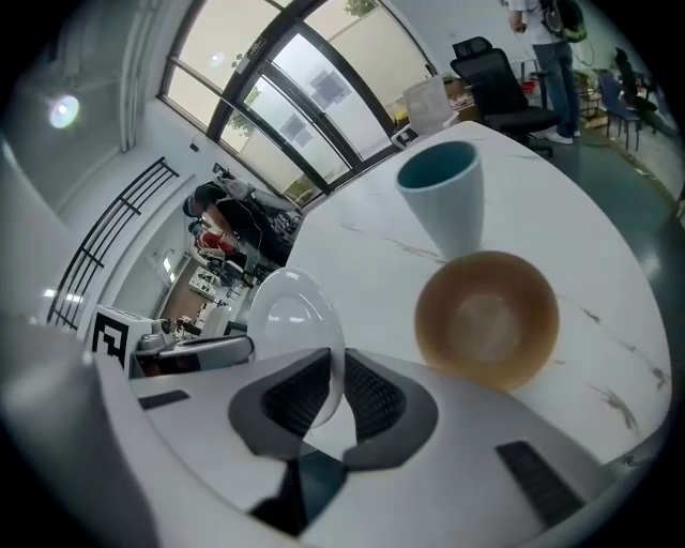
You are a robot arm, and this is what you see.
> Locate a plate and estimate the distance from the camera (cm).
(295, 320), 14.4 cm
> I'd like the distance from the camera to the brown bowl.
It's 12.1 cm away.
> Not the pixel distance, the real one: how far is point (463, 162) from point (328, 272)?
Just about 30.8 cm.
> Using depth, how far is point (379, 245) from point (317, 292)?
Estimated: 20.4 cm.
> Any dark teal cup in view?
Yes.
